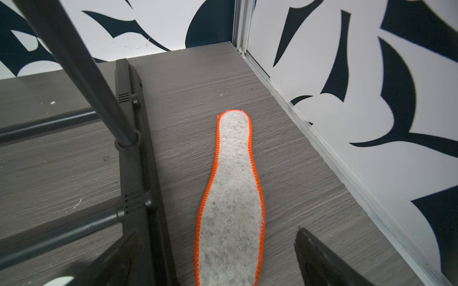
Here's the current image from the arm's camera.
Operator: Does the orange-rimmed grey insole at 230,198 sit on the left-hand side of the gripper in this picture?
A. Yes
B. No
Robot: B
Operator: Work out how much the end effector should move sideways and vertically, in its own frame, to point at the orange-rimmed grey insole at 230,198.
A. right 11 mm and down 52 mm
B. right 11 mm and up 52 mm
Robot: A
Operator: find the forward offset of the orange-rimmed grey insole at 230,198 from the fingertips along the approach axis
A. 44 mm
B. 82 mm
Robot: B
